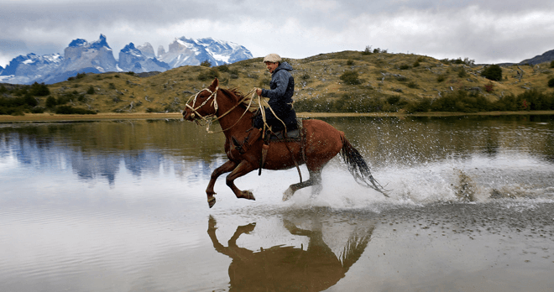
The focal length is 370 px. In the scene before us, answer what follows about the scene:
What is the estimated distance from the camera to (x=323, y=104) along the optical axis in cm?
4759

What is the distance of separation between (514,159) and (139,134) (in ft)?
61.6

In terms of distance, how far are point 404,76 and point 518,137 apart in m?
45.6

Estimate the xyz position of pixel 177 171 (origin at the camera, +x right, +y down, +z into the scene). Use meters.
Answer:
(-2.76, 0.71, 10.30)

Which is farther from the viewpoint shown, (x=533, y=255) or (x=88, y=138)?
(x=88, y=138)

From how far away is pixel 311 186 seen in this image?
292 inches

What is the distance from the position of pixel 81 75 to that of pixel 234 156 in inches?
2834

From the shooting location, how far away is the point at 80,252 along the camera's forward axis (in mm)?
4727

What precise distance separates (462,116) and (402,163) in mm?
32046

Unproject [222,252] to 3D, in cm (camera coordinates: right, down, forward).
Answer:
(-71, 138, 479)

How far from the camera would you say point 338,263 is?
175 inches

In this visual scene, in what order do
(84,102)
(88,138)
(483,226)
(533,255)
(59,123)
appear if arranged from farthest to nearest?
(84,102), (59,123), (88,138), (483,226), (533,255)

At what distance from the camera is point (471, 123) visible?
2781cm

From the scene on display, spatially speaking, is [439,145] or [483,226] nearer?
[483,226]

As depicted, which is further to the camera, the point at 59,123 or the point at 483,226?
the point at 59,123

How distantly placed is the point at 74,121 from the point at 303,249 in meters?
37.3

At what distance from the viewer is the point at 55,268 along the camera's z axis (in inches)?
169

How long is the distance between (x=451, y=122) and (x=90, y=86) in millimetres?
51052

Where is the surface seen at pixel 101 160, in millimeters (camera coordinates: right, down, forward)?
(-5805, 487, 12305)

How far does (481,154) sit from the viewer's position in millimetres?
12781

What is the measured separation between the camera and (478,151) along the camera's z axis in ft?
44.6

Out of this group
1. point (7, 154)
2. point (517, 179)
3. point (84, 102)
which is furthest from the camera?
point (84, 102)

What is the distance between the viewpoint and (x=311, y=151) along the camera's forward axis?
6988mm
